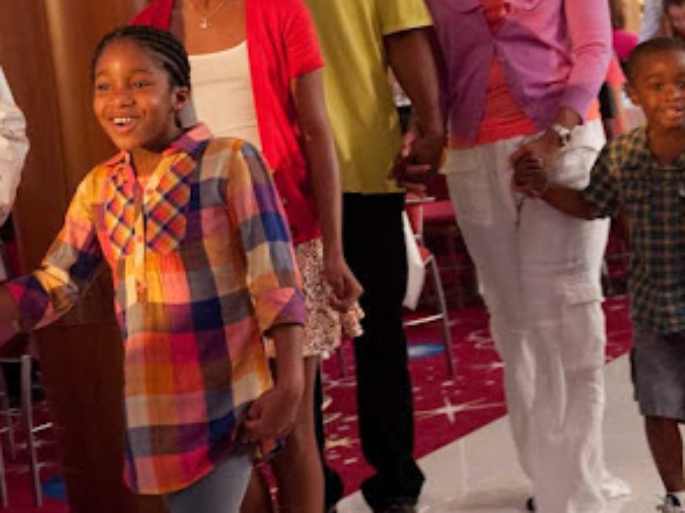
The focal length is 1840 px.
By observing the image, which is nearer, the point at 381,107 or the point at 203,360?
the point at 203,360

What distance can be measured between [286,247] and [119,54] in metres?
0.41

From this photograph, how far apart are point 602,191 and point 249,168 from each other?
129 centimetres

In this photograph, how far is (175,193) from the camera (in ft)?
9.63

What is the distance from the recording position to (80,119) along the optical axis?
14.6 feet

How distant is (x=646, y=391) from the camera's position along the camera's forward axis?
4.10 metres

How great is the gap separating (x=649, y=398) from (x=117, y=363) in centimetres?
127

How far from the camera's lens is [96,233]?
305cm

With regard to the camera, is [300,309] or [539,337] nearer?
[300,309]

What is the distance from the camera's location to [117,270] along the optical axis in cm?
299

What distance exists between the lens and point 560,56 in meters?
4.18

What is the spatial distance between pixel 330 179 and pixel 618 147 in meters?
0.74

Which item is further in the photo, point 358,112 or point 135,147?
point 358,112

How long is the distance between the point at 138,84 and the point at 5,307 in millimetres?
416

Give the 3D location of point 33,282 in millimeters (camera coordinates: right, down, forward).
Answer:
(-499, 43, 2956)

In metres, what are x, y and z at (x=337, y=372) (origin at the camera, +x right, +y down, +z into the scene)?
(-0.02, 0.46, 7.38)

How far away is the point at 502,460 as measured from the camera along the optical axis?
17.5 feet

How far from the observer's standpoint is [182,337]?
292 centimetres

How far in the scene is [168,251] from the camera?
2.94 m

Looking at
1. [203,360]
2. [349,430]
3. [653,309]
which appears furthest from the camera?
[349,430]

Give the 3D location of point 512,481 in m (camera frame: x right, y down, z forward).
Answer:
(0.45, 0.60, 5.05)

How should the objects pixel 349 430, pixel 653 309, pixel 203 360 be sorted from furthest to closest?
pixel 349 430 > pixel 653 309 > pixel 203 360

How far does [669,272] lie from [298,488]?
102 cm
